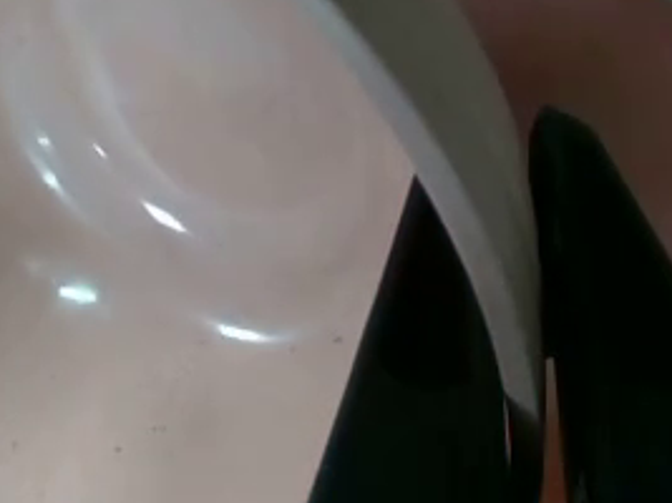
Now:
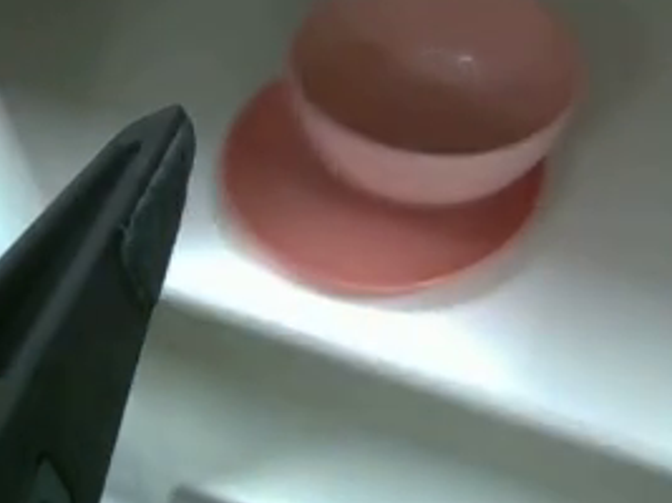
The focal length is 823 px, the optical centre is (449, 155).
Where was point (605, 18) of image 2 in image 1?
out of view
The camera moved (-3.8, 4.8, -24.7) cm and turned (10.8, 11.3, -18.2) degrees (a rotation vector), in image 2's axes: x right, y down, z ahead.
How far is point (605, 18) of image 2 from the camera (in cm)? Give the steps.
In image 1: out of view, so can't triangulate
Depth by eye ≈ 50.9 cm
